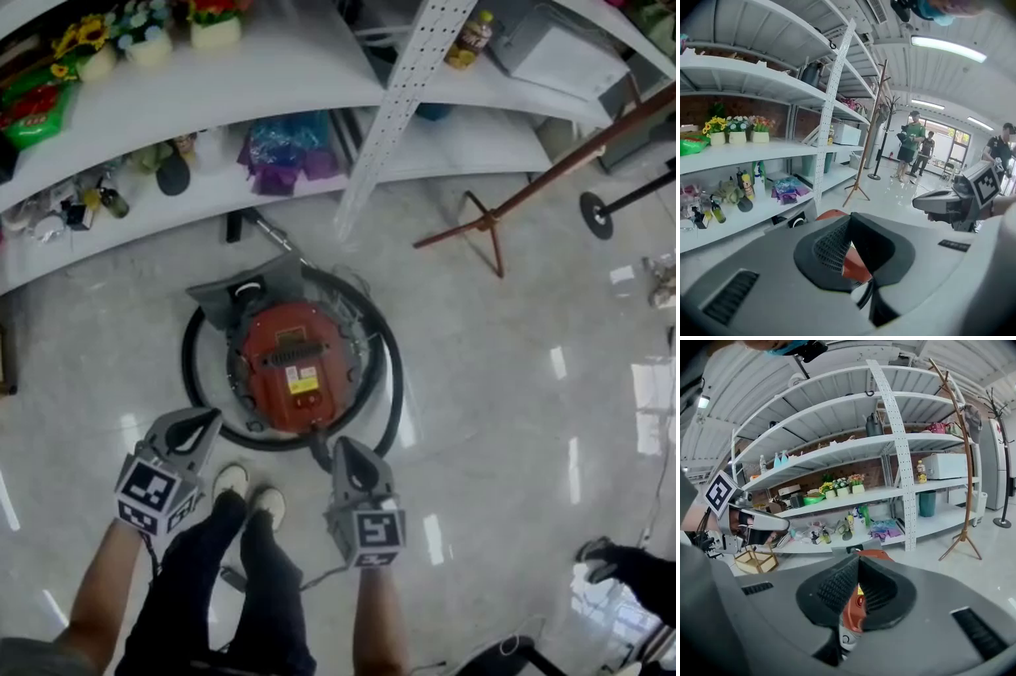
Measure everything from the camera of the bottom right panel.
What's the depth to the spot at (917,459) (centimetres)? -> 111.9 centimetres.
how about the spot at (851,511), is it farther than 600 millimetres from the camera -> Yes.
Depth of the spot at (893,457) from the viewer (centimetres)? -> 115.5 centimetres.
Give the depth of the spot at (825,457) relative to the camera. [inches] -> 36.4 inches.
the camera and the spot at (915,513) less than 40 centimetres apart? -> No.
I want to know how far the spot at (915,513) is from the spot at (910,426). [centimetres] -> 127.1 centimetres.
